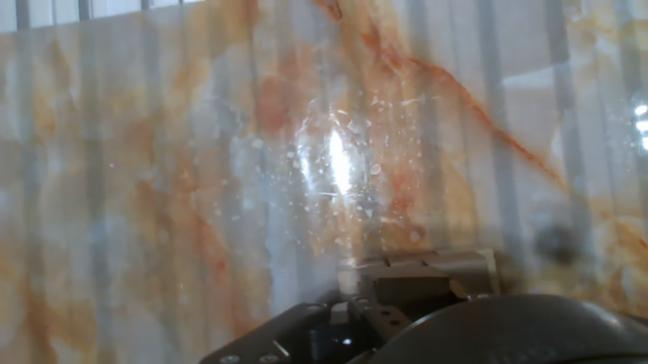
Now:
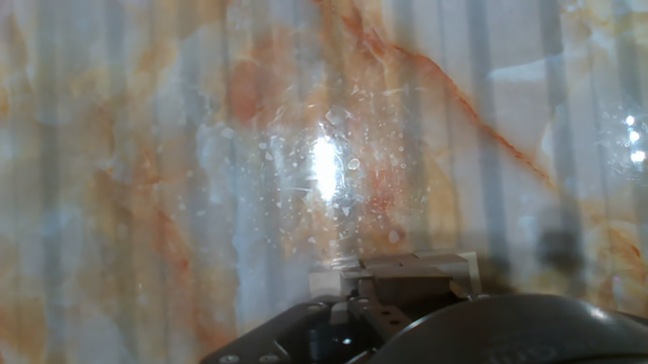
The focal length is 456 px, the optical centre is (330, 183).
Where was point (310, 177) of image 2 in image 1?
[334, 182]
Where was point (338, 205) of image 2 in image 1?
[362, 208]
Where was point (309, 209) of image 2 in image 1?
[335, 212]
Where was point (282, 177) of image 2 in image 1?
[309, 183]
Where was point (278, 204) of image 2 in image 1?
[306, 208]
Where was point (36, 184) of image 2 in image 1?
[84, 195]
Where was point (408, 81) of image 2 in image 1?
[424, 91]
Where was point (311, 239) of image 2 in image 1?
[337, 239]
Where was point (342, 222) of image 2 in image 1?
[366, 224]
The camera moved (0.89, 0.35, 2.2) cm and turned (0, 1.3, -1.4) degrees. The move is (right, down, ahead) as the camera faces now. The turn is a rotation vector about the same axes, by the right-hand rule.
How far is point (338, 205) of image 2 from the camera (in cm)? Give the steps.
In image 1: (362, 208)
Lens distortion: small
Without the rotation = (362, 208) rotated by (0, -1.3, 1.4) degrees = (351, 209)
Parallax in x = 351 - 338 = 13 px
Pixels from centre = 351 - 330 = 21 px
Depth = (focal length × move right - pixels from centre × move ahead) / parallax = (456 × 0.89 - 21 × 2.2) / 13 = (405.84 - 46.2) / 13 = 359.64 / 13 = 27.7 cm
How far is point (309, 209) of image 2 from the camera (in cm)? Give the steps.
In image 1: (335, 212)
Lens distortion: small
Without the rotation = (335, 212) rotated by (0, -1.3, 1.4) degrees = (324, 212)
Parallax in x = 324 - 309 = 15 px
Pixels from centre = 324 - 330 = -6 px
Depth = (focal length × move right - pixels from centre × move ahead) / parallax = (456 × 0.89 - (-6) × 2.2) / 15 = (405.84 - (-13.2)) / 15 = 419.04 / 15 = 27.9 cm
